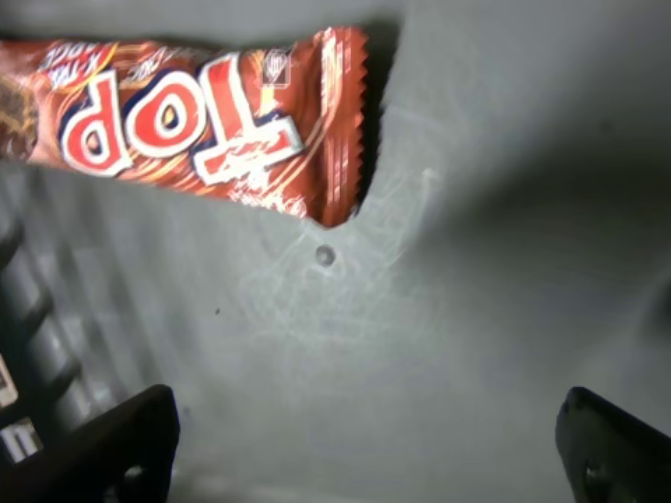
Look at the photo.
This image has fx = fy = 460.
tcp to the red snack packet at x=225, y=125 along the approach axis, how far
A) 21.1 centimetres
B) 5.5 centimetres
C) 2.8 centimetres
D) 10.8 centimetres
B
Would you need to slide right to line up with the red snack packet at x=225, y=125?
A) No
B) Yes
A
